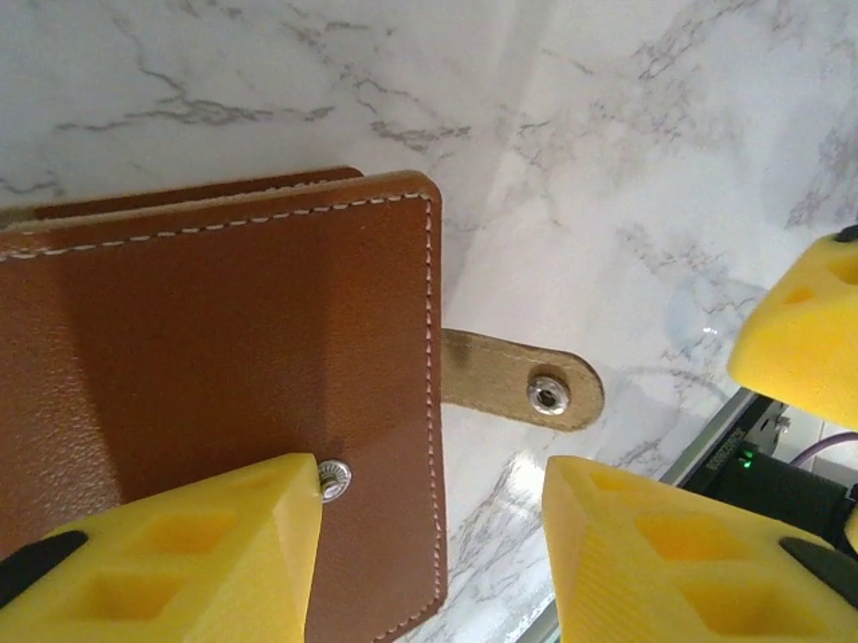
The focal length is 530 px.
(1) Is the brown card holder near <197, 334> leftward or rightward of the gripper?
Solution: Left, I think.
